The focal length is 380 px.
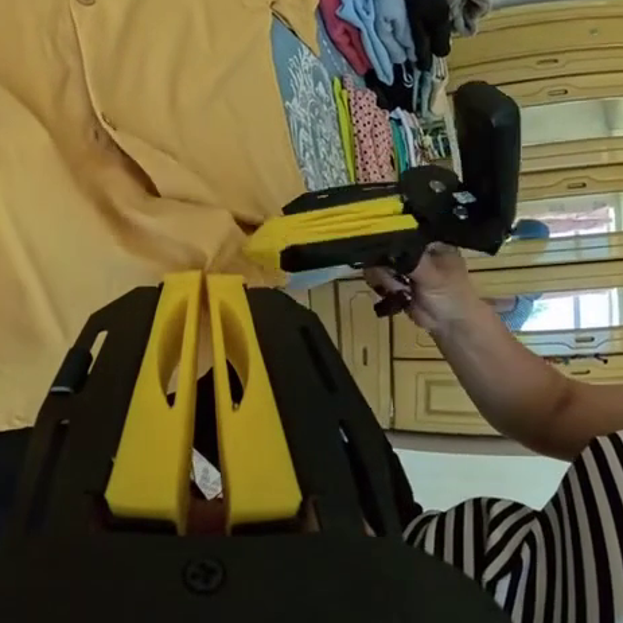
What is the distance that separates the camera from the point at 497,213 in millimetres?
241

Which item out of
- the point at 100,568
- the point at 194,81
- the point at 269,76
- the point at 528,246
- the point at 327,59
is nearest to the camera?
the point at 100,568

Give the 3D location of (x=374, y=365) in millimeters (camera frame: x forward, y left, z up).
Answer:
(1956, -329, -271)

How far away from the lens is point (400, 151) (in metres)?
1.060

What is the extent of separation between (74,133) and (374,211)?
0.205 meters

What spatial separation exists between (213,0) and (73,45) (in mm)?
246

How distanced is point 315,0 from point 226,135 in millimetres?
588

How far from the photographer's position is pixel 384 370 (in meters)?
1.945

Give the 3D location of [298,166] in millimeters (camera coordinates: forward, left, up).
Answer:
(509, 12, 202)

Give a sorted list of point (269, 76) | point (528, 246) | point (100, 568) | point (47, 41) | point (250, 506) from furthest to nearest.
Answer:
1. point (528, 246)
2. point (269, 76)
3. point (47, 41)
4. point (250, 506)
5. point (100, 568)

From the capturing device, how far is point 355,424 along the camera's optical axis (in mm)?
83

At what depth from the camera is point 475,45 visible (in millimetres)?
1362

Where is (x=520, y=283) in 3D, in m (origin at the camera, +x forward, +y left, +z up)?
(1.635, -0.959, 0.114)

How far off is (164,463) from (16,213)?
0.187 meters

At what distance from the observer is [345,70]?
2.869 feet

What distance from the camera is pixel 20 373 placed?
170 millimetres

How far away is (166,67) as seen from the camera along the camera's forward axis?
27.8 cm

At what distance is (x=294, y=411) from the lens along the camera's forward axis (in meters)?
0.082

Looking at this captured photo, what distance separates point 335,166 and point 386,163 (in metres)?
0.235

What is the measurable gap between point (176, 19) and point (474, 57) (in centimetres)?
159.3

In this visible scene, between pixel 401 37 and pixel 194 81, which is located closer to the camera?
pixel 194 81

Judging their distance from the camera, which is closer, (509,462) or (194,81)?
(194,81)

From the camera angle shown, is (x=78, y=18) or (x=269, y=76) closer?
(x=78, y=18)
